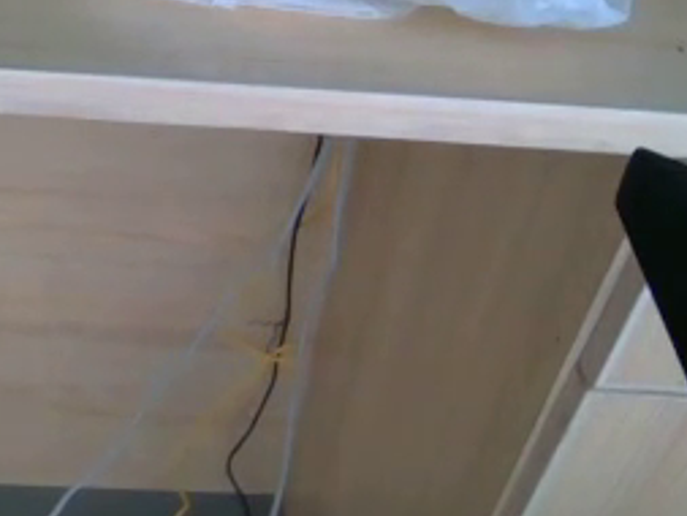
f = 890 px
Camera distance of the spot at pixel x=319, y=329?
37.8 inches or so.
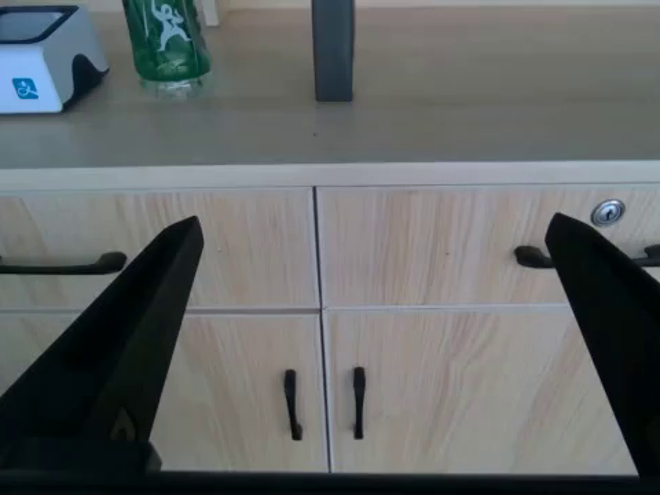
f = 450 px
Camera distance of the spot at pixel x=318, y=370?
16.3 inches or so.
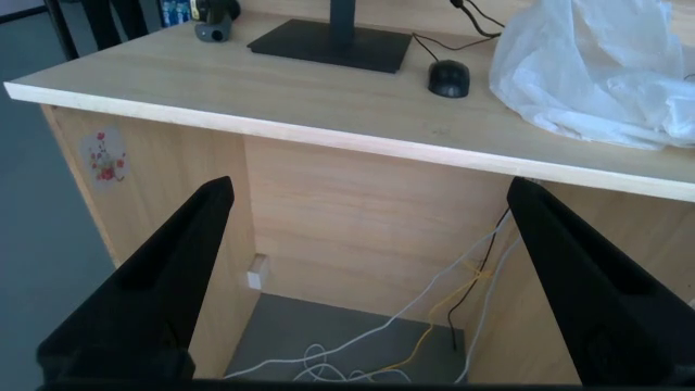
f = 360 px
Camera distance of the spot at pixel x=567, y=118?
14.1 inches or so.
